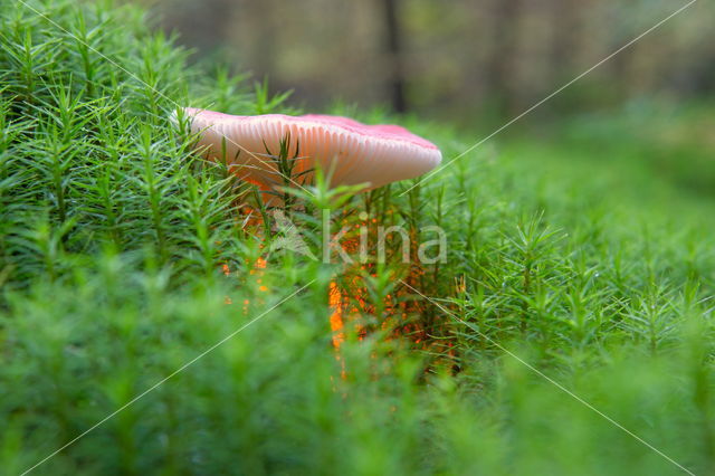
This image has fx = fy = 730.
Where along the depth axis is the mushroom, counting from the camera, in cm?
Answer:
20.6
How far does the spot at pixel (389,149) lie from the point of view of this shot, in cm?
Answer:
20.4
Depth to the spot at pixel (68,401), please. Use cm.
Answer:
14.7
Camera-to-spot at pixel (375,159) range, in cm?
Answer:
20.8
What's the camera's distance to the spot at pixel (26,182), in cm?
Answer:
19.1
Q: distance between the mushroom located at (314,148) and the spot at pixel (68,401), in cm?
Answer:
9.5
